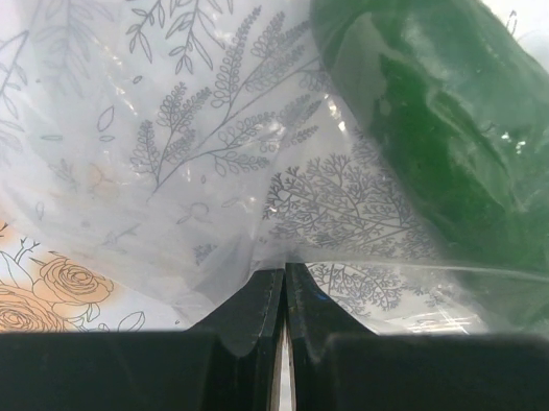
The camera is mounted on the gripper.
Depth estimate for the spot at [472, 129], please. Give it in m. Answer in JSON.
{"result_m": 0.094}
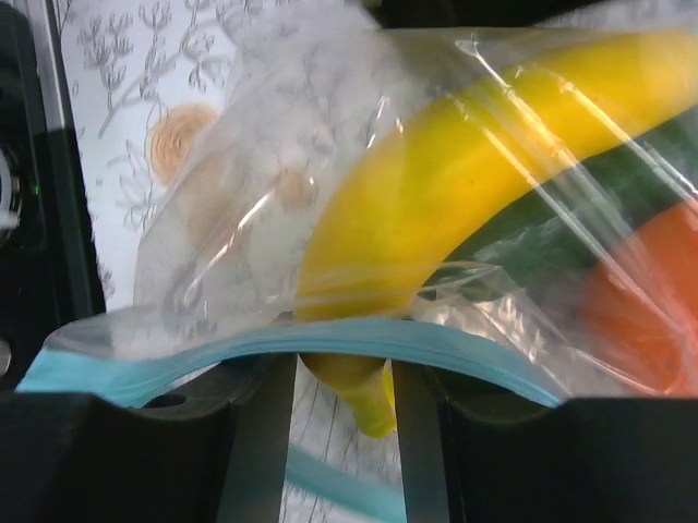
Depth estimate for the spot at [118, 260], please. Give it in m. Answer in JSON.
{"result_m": 0.199}
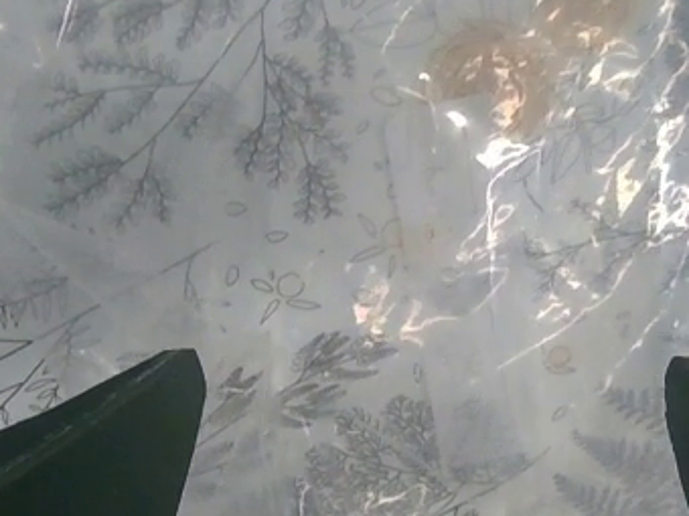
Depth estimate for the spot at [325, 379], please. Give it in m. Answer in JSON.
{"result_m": 0.259}
